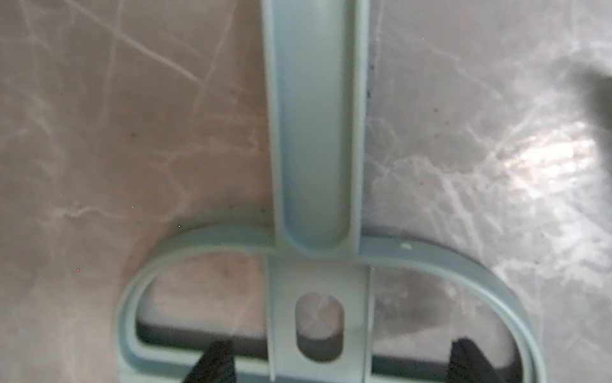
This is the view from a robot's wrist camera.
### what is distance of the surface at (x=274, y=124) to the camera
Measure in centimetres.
8.7 cm

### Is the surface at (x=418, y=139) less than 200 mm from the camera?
yep

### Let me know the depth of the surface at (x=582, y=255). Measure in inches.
3.6 in

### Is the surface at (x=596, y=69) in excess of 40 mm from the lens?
yep

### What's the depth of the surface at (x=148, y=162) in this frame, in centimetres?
10.3 cm

